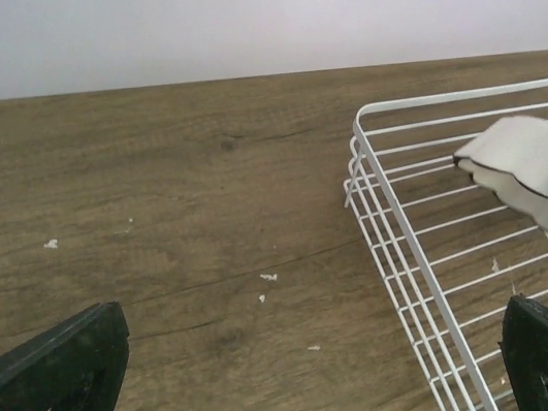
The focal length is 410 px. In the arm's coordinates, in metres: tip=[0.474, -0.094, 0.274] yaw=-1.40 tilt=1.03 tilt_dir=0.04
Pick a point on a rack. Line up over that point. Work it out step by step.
Rack: pixel (453, 252)
Going straight down, the gripper lands at: (244, 405)
Error right in the image ~ 0.201 m
Error up in the image ~ 0.140 m
Image right, in the arm's axes = (cos(yaw), sin(yaw)) = (cos(-1.40), sin(-1.40)) = (0.170, -0.985)
Image up, in the arm's axes = (-sin(yaw), cos(yaw)) = (0.985, 0.170)
Move = error right * image right + error up * image up = 0.201 * (0.170, -0.985) + 0.140 * (0.985, 0.170) = (0.172, -0.174) m
New position = tip + move = (0.474, -0.094) + (0.172, -0.174) = (0.646, -0.268) m
Distance to move = sqrt(0.172**2 + (-0.174)**2) = 0.245 m
Lined up before the move (within 0.02 m)? 0.245 >= 0.02, so no
